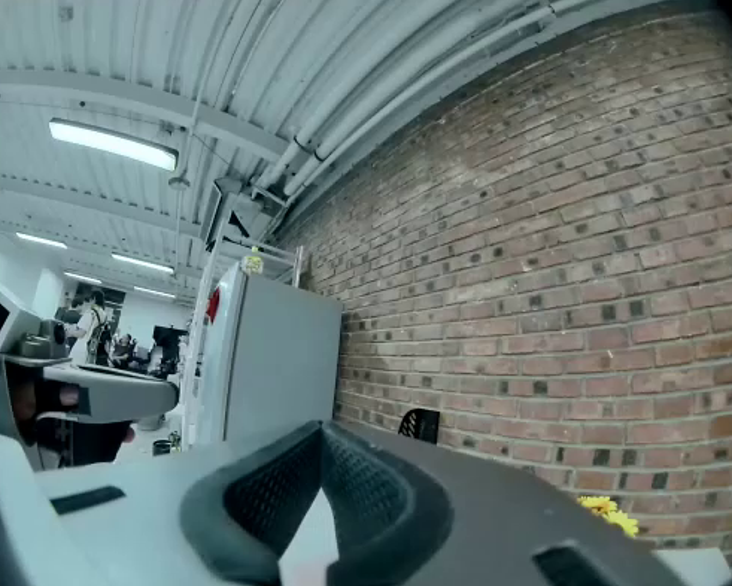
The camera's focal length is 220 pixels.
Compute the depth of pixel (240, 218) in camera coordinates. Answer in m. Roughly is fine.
About 2.00 m.
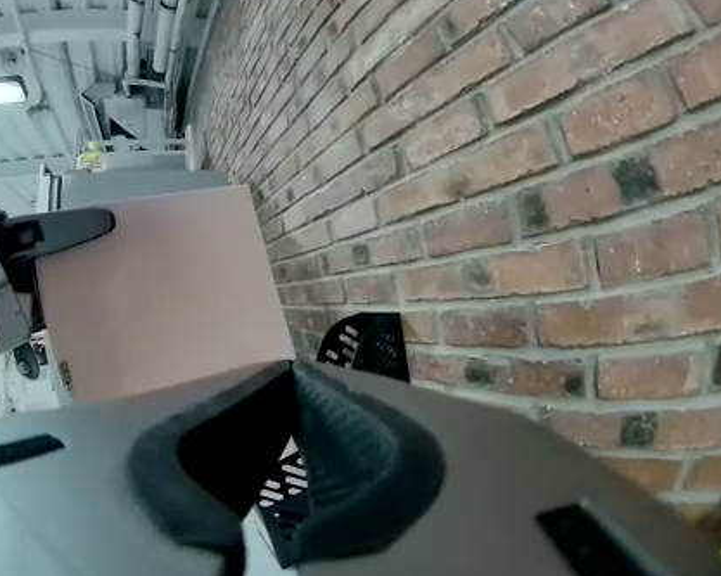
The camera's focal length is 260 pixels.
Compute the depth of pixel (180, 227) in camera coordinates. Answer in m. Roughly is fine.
About 0.21 m.
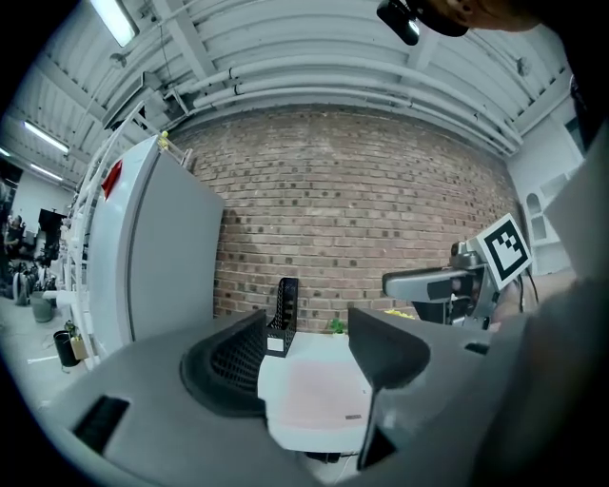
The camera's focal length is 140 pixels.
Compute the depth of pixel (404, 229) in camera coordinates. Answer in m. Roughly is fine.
About 0.78 m.
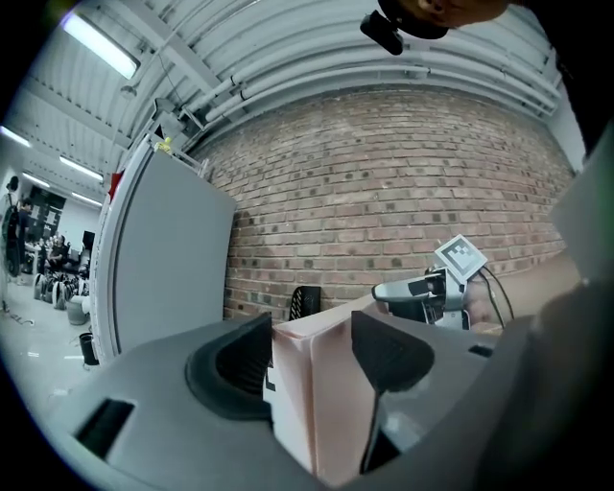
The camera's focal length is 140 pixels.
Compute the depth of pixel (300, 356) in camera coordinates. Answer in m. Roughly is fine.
About 0.08 m.
